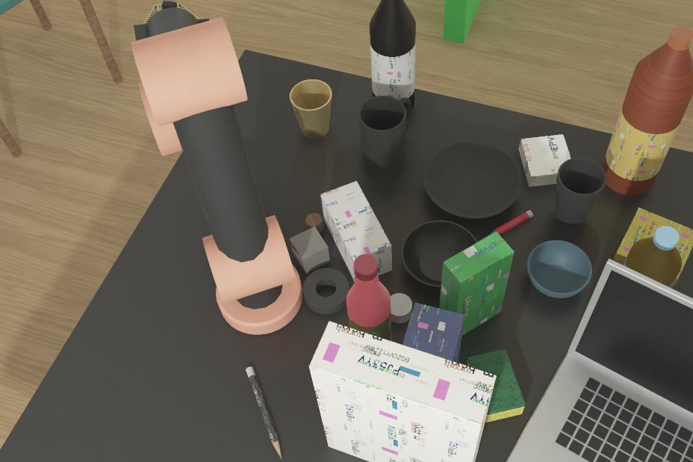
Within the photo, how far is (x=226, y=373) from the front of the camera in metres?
1.174

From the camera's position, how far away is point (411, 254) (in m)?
1.251

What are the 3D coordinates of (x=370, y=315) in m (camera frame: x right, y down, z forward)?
(0.032, 0.112, 1.051)

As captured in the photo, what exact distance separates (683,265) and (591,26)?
149.4 centimetres

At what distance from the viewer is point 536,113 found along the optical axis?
90.17 inches

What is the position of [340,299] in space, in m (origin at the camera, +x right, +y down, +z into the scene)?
(-0.009, 0.104, 1.210)

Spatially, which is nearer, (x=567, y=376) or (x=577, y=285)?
(x=567, y=376)

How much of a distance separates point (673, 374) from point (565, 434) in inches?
6.47

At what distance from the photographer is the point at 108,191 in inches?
87.67

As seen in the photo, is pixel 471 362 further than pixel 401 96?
No

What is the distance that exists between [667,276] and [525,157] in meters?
0.349

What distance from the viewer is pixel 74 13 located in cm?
265.3

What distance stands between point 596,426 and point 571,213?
336 mm

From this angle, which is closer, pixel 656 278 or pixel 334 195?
pixel 656 278

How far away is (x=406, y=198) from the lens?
4.363ft

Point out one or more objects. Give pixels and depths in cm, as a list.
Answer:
- cylinder (401, 307): 118.9 cm

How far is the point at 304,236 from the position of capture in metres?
1.246

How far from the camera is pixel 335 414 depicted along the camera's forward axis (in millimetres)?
978
